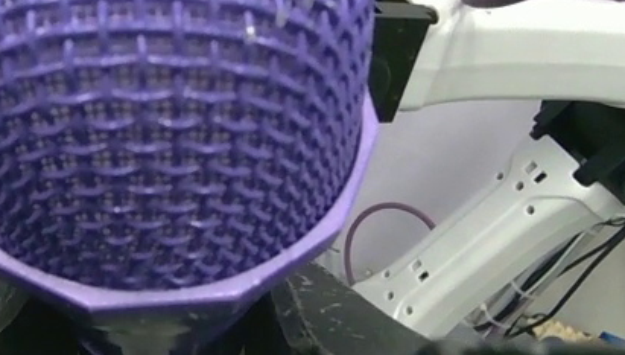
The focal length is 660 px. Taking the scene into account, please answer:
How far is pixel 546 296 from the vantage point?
84.1 cm

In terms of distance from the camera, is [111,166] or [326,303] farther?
[326,303]

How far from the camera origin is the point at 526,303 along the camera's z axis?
83.7 centimetres

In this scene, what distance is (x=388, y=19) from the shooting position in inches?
11.67

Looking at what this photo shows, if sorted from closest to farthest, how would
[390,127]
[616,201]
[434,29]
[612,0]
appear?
[434,29] → [612,0] → [616,201] → [390,127]

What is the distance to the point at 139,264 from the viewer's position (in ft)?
0.21

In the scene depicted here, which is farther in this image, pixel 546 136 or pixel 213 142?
pixel 546 136

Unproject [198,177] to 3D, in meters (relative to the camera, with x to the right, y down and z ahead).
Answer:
(-0.011, 0.000, 0.060)

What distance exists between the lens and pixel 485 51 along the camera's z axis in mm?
343

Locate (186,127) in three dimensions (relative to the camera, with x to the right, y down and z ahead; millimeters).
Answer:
(-11, -4, 56)

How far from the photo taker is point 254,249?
0.07 meters

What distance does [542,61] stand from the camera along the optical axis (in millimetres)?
365

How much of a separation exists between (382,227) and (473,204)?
33.9 centimetres

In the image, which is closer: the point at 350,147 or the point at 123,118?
the point at 123,118

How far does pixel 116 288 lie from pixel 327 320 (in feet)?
0.09

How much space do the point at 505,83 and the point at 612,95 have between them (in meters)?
0.07

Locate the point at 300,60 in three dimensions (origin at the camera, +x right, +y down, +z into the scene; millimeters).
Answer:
(-1, -10, 58)

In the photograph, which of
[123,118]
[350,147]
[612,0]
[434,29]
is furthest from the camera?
[612,0]

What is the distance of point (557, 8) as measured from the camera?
0.36m

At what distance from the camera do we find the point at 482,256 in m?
0.48
